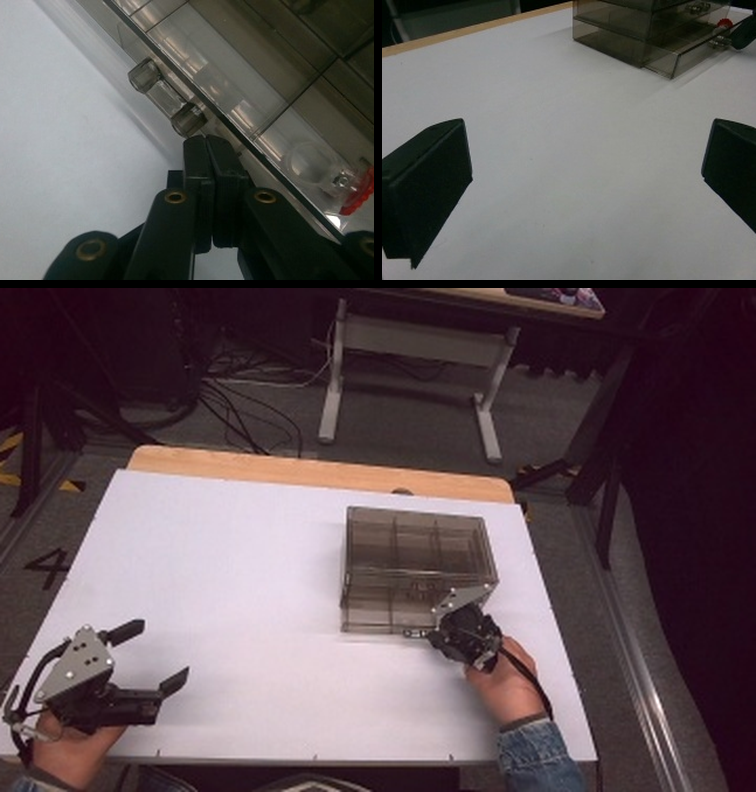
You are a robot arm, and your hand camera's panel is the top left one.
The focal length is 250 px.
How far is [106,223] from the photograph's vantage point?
4.10 inches

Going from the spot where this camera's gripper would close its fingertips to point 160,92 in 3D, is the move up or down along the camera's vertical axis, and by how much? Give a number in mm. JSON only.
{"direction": "up", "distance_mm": 27}

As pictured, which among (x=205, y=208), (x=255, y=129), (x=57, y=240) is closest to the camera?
(x=205, y=208)

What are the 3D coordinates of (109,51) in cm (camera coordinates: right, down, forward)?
(-3.7, -4.2, 12.0)

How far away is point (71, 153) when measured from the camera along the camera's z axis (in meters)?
0.108

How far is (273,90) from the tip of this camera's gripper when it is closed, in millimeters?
52

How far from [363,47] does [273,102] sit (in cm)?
4.5

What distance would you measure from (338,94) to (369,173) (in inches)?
1.57

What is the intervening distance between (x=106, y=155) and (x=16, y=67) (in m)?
0.059

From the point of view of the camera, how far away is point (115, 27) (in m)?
0.121

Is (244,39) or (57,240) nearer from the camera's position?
(57,240)

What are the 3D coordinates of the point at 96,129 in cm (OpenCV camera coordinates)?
(-4.1, -0.5, 11.2)

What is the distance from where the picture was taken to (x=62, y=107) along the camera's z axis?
0.112m

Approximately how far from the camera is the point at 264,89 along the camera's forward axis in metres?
0.126

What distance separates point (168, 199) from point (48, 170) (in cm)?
6.7

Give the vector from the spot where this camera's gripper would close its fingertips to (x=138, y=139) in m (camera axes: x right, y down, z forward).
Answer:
(-0.026, -0.009, 0.001)

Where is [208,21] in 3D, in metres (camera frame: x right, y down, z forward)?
(0.011, -0.060, 0.128)

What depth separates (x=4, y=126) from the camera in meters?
0.107

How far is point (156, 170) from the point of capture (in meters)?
0.111

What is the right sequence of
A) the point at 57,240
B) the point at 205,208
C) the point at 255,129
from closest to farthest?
the point at 205,208, the point at 57,240, the point at 255,129

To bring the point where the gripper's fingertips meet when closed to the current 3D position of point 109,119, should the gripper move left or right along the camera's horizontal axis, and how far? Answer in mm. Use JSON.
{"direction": "left", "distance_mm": 39}

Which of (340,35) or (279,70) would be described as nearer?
(340,35)

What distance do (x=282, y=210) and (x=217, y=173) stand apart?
19 millimetres

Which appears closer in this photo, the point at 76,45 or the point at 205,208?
the point at 205,208

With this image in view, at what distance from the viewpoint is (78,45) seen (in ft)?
0.389

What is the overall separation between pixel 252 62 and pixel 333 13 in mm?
46

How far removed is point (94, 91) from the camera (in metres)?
0.115
